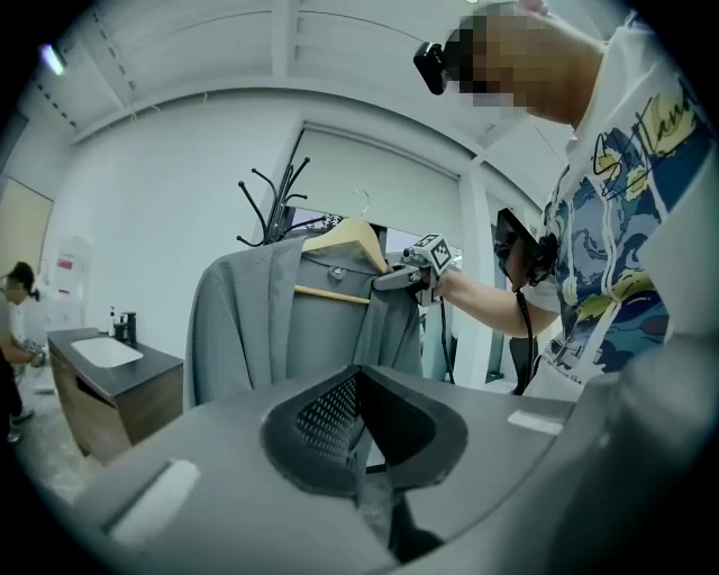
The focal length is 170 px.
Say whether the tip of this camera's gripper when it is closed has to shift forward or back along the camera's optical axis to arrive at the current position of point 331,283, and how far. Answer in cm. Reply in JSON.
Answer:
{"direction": "forward", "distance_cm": 19.4}

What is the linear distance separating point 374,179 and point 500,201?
164.2 centimetres

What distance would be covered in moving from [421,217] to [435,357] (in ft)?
4.136

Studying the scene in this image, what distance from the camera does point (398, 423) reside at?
0.067 m

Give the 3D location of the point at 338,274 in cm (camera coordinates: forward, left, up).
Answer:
(31.1, 3.9, 2.0)

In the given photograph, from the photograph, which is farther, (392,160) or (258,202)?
(392,160)

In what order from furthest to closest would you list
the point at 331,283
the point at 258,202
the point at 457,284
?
the point at 258,202
the point at 457,284
the point at 331,283

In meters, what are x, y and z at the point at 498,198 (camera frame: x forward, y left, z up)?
(1.548, -1.635, 1.033)

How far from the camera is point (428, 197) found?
50.29 inches

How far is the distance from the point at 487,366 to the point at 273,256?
5.275ft

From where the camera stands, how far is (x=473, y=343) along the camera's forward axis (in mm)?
1115

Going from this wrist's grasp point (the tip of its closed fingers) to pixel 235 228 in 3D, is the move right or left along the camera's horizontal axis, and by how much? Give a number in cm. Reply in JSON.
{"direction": "left", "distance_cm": 66.4}

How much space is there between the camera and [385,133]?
111.9 centimetres

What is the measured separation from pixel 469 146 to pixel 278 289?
1.919 m

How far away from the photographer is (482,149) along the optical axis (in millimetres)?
1122

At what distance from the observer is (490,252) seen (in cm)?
122.5

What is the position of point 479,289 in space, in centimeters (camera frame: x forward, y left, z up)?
(37.0, -29.5, -1.0)

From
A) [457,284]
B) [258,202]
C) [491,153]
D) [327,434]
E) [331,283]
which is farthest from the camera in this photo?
[491,153]

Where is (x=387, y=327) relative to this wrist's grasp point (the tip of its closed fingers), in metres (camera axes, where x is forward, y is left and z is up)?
(0.246, -0.050, -0.037)

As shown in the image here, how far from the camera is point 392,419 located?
7.2 cm

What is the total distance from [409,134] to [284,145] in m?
1.000

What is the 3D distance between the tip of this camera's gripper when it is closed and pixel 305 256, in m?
0.228

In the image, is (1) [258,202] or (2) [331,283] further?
(1) [258,202]

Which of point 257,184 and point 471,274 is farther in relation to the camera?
point 471,274

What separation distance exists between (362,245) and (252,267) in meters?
0.198

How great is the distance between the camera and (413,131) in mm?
1090

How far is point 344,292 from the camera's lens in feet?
1.035
